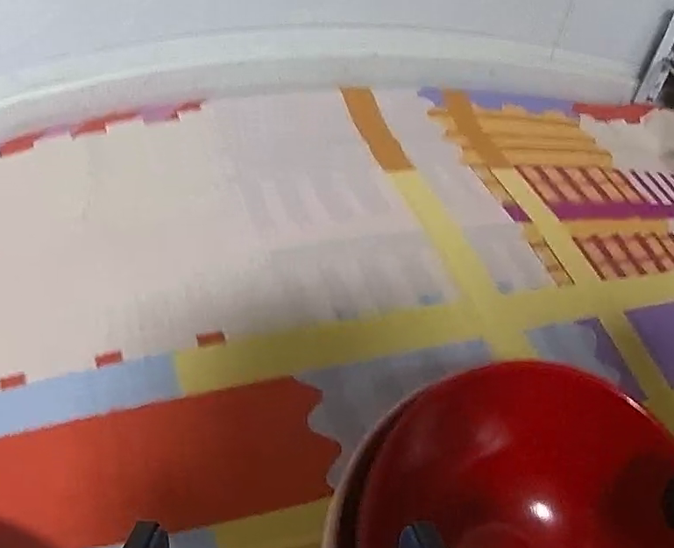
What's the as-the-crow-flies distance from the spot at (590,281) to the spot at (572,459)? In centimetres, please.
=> Around 18.6 centimetres.
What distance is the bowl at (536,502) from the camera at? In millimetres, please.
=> It's 171 millimetres away.
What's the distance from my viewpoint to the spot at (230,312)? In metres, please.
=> Looks like 0.262 metres.
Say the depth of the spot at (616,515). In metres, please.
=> The spot at (616,515) sits about 0.158 metres away.
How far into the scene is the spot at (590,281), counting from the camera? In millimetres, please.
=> Maybe 323 millimetres.
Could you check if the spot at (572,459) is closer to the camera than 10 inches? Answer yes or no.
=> yes
